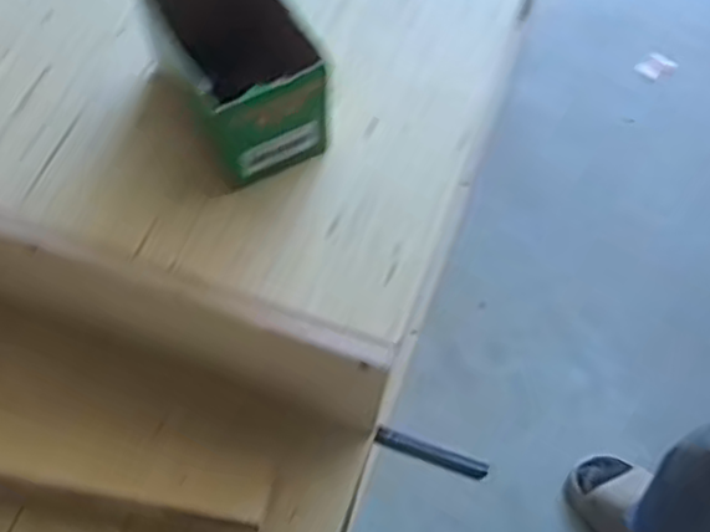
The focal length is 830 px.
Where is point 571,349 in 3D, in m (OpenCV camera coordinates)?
(0.389, 0.154, 1.534)

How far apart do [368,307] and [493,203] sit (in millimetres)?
1158

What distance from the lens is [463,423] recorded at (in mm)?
1395

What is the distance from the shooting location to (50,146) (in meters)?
0.589

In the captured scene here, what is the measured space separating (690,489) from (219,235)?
21.42 inches

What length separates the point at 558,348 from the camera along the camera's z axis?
1.533 meters

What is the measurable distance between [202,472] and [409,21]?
0.380 metres

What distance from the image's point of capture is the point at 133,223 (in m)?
0.555

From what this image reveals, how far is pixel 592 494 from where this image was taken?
52.00 inches

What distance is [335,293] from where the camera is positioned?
541mm

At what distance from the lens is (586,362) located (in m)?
1.528

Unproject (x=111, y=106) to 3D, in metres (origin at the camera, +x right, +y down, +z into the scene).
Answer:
(-0.179, -0.117, 0.599)

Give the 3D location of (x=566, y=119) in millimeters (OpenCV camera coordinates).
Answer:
(427, -297, 1741)

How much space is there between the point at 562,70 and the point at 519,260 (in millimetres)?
443

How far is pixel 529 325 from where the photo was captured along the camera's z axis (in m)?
1.545

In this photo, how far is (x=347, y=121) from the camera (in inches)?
23.75

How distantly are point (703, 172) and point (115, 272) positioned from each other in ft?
4.969

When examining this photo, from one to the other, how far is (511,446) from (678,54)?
39.06 inches
